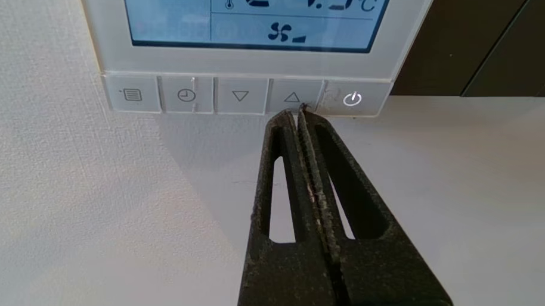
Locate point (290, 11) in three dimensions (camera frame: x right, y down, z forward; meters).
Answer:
(0.004, -0.035, 0.094)

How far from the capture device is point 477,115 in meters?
0.171

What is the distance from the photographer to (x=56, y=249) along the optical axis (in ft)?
0.694

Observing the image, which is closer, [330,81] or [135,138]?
[330,81]

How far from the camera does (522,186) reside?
217mm

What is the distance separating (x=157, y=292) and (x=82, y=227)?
8.8 centimetres

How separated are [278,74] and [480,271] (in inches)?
10.31

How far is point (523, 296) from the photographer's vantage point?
0.343 meters

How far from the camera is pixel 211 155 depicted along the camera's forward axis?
17.0 centimetres

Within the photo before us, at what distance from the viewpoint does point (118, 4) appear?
8.8 centimetres

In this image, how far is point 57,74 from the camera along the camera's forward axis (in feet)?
0.428

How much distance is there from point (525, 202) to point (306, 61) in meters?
0.189

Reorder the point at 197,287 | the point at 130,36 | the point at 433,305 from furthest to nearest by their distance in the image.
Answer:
1. the point at 197,287
2. the point at 130,36
3. the point at 433,305

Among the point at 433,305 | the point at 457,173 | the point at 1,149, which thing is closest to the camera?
the point at 433,305

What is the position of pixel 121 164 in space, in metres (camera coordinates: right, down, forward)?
(-0.068, 0.005, 0.168)

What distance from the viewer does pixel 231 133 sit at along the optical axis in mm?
162

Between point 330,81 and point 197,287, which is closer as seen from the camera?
point 330,81

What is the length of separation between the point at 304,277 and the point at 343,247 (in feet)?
0.036

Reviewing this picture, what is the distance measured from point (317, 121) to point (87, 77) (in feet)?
0.274

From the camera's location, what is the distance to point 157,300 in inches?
10.74

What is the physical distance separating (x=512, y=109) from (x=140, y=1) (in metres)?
0.158

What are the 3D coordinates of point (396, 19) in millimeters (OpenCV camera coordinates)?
(31, -34, 99)

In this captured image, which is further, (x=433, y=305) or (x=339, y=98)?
(x=339, y=98)
